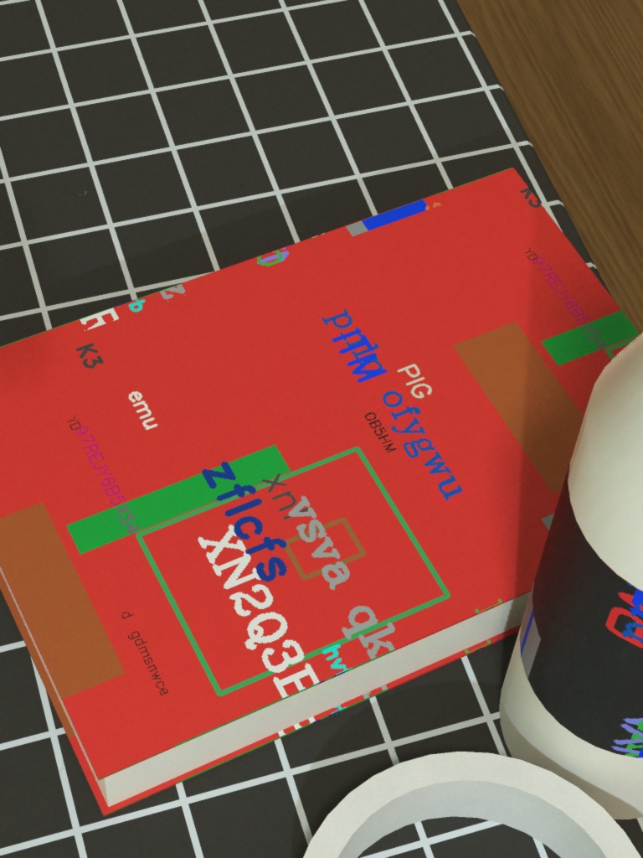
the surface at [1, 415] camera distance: 49.6 centimetres
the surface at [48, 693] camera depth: 47.2 centimetres
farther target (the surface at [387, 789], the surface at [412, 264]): The surface at [412, 264]
